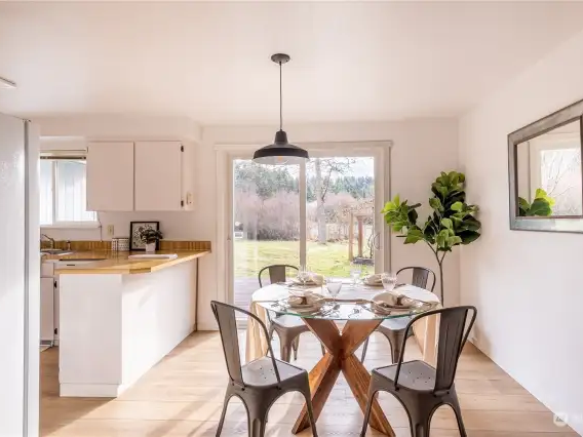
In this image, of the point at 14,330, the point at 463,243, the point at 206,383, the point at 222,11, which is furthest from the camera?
the point at 463,243

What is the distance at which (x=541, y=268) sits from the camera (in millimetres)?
2484

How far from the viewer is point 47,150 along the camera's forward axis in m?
4.36

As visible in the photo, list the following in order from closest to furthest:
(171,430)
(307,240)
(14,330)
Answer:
(14,330), (171,430), (307,240)

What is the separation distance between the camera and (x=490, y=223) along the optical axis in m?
3.28

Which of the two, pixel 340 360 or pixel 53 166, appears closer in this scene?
pixel 340 360

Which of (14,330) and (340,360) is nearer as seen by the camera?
(14,330)

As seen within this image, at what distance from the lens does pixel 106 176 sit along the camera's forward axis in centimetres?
396

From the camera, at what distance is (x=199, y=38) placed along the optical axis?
2198mm

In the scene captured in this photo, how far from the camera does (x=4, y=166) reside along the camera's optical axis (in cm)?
147

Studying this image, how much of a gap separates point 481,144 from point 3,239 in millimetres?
3564

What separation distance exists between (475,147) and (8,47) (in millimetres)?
3735

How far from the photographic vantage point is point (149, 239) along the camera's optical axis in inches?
161

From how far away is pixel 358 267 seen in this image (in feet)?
14.1

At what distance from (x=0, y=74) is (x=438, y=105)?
358 cm

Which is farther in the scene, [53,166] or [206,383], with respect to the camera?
[53,166]

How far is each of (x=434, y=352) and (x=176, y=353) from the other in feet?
7.59

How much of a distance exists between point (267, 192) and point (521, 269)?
2632 mm

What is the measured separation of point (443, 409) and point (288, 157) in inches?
76.0

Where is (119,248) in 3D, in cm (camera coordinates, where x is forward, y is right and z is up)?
(417, -188, -33)

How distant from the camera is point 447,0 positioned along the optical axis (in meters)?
1.79

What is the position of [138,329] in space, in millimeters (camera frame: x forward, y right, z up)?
(2943, -1184, -861)

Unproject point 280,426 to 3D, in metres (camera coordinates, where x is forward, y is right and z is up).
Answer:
(2.29, -0.06, -1.26)
